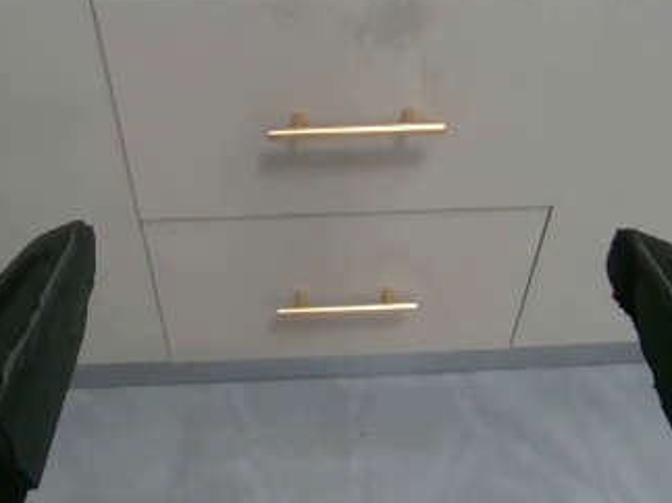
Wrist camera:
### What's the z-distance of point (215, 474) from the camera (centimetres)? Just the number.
77.8

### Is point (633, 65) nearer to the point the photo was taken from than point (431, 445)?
yes

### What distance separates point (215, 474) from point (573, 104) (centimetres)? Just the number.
54.4

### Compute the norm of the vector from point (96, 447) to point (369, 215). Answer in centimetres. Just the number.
42.2

